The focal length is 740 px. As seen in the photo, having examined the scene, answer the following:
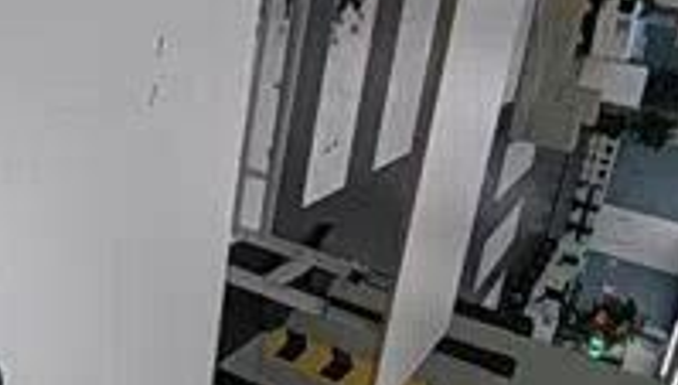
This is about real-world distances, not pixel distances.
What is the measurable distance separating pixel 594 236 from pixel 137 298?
1186.9 cm

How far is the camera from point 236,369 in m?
2.679

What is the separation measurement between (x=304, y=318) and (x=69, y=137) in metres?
2.444

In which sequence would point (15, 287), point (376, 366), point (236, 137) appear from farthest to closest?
point (376, 366) > point (236, 137) > point (15, 287)

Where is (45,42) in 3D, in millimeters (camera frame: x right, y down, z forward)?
(-174, -89, 421)

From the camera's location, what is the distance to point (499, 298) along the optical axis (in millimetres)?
8434

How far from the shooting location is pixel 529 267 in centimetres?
991.2

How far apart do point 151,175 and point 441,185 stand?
3.207ft

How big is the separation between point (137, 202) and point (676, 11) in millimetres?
11588

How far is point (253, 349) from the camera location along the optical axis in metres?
2.786

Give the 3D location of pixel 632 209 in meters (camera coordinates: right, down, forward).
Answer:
(4.376, 0.239, 11.558)

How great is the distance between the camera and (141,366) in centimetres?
62.3

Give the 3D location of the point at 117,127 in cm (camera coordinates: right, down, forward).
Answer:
(-15.5, -4.5, 50.4)

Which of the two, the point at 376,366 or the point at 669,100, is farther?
the point at 669,100

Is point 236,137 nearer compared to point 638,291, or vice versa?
point 236,137

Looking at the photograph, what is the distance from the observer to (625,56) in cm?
877.6

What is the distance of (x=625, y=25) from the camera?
8304 millimetres

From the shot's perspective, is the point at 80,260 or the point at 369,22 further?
the point at 369,22

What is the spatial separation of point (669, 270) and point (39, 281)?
1200.0 centimetres

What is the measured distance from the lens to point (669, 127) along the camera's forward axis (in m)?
11.128

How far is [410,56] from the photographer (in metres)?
3.479

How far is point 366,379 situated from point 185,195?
7.247 feet

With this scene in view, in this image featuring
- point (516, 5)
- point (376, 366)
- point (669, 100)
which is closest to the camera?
point (376, 366)
